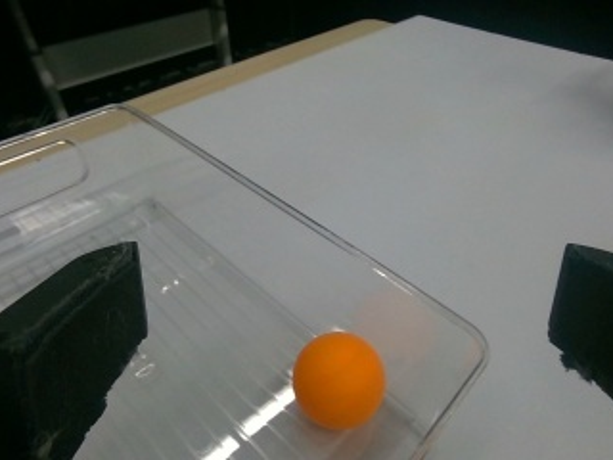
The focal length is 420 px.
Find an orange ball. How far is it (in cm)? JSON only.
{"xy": [340, 380], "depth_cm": 16.9}
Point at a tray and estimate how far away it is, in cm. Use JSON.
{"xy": [257, 282], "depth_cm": 26.3}
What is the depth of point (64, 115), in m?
1.54
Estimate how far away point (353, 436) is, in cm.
19.1
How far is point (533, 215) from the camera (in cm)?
31.2
